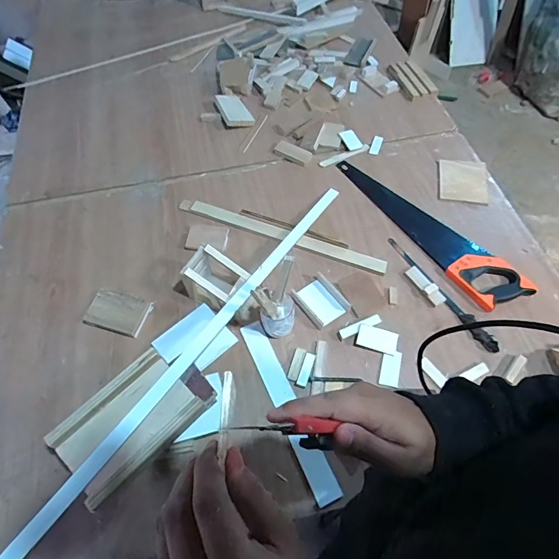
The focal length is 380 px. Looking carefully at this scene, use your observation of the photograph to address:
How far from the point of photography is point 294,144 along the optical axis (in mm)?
1029

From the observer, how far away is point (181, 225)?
91.1 centimetres

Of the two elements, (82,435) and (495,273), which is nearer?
(82,435)

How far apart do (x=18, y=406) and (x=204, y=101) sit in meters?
0.950

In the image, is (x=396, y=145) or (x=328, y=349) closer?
(x=328, y=349)

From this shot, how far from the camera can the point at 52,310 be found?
790mm

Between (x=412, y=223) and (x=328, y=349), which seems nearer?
(x=328, y=349)

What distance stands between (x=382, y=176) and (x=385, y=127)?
19.7 centimetres

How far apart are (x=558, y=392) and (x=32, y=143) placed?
1170 millimetres

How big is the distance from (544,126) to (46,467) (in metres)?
2.706

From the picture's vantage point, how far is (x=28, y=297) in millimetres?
812

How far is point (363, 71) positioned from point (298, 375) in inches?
38.14

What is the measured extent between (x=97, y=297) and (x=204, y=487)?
0.669 meters

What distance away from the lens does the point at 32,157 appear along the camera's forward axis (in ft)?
3.141

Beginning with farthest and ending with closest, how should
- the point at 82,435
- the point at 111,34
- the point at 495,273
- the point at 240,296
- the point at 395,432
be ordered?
the point at 111,34, the point at 495,273, the point at 240,296, the point at 82,435, the point at 395,432

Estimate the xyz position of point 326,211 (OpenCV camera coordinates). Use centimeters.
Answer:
(10.9, -15.9, 89.7)

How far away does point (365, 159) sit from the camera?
0.998 meters

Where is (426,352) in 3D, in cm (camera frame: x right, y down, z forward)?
(28.0, 13.9, 73.6)

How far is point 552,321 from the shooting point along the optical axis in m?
0.780

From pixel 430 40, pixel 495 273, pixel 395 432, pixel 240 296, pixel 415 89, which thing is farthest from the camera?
pixel 430 40

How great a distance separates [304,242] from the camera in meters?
0.861

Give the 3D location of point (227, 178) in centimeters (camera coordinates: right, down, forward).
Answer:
(-13.3, -25.8, 97.8)

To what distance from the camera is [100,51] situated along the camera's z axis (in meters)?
1.389
